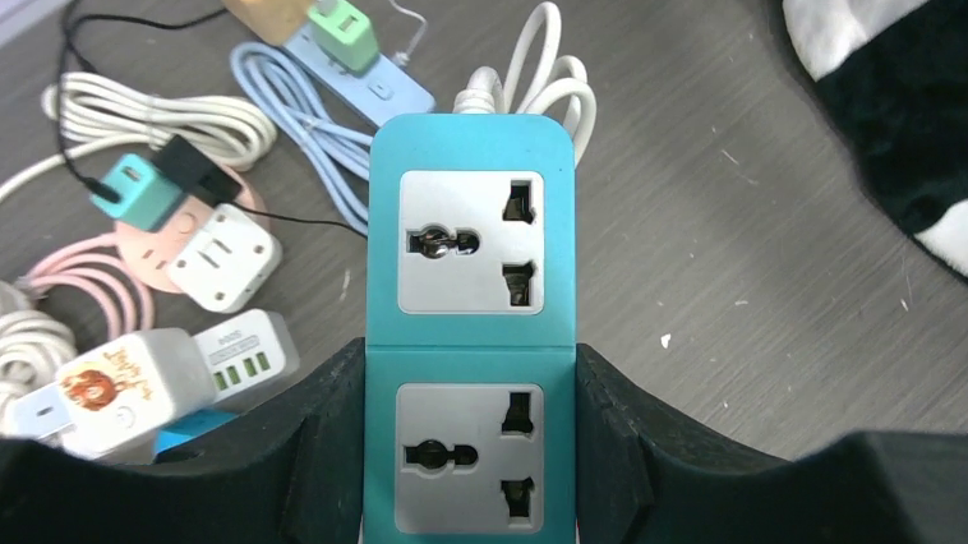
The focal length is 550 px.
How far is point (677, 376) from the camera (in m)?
0.41
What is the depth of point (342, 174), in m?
0.42
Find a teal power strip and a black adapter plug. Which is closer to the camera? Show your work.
Teal power strip: at (471, 212), depth ≈ 12.9 cm
Black adapter plug: at (185, 165), depth ≈ 34.4 cm
Comparison: 12.9 < 34.4
Closer to the camera: teal power strip
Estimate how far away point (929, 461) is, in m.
0.03
